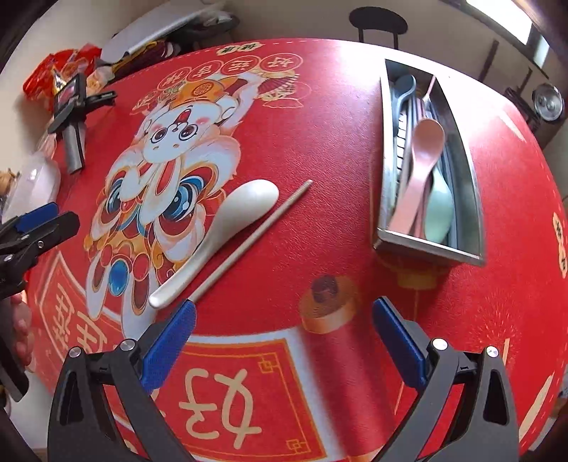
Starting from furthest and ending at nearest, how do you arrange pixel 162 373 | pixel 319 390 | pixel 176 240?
pixel 176 240
pixel 319 390
pixel 162 373

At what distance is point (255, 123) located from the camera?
0.23 metres

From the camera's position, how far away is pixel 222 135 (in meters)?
0.23

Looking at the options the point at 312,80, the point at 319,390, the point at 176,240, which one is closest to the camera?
the point at 319,390

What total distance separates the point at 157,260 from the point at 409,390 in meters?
0.25

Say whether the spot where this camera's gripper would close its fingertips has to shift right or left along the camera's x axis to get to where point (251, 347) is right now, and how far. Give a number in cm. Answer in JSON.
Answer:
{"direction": "left", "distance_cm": 2.4}

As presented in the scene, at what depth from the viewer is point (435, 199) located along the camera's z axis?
0.15m

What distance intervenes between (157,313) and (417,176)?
26.0 cm

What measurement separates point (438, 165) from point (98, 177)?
1.499 ft

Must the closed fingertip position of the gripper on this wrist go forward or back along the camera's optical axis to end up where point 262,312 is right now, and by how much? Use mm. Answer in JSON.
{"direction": "forward", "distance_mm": 30}

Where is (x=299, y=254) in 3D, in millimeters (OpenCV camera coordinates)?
(14, 14, 172)

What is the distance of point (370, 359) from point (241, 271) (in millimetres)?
123

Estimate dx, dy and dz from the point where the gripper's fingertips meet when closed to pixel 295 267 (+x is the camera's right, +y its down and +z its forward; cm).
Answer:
(0.9, -1.3, 3.9)

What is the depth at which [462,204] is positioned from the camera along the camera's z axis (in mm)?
151

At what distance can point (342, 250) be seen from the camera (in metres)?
0.17

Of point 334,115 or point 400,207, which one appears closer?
point 400,207

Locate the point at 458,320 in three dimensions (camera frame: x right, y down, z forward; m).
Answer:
(0.153, 0.073, 0.134)

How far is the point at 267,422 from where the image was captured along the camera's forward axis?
0.13 m

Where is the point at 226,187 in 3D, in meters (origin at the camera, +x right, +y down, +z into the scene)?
(-0.053, -0.046, 0.201)

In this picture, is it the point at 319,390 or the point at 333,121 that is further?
the point at 333,121

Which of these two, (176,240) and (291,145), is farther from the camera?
(291,145)

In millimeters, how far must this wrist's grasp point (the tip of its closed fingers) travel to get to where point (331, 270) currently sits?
52

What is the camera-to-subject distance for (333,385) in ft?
0.44

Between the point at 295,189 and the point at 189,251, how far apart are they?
10.9 centimetres

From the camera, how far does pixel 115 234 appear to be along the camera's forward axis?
201mm

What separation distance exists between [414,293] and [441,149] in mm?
147

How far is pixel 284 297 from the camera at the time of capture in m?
0.16
